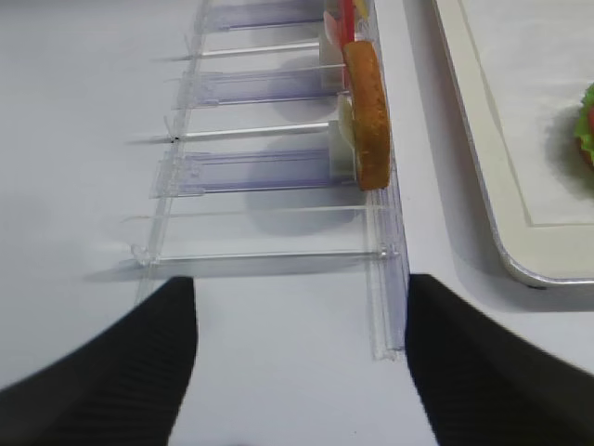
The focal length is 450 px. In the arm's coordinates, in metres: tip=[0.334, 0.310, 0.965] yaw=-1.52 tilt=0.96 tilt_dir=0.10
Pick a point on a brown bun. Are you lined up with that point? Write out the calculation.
Brown bun: at (369, 111)
Spot straight below the gripper: (320, 409)
Offset right in the picture ~ 0.036 m
Offset up in the picture ~ 0.143 m
Picture right, in the arm's axes = (cos(yaw), sin(yaw)) = (cos(-1.52), sin(-1.52)) = (0.051, -0.999)
Picture up, in the arm's axes = (-sin(yaw), cos(yaw)) = (0.999, 0.051)
Move = offset right * picture right + offset up * picture up = 0.036 * (0.051, -0.999) + 0.143 * (0.999, 0.051) = (0.145, -0.029) m
Target = tip + move = (0.334, 0.310) + (0.145, -0.029) = (0.479, 0.281) m
Length of the move = sqrt(0.145**2 + (-0.029)**2) = 0.148 m
Lined up (within 0.02 m)? 0.148 >= 0.02, so no
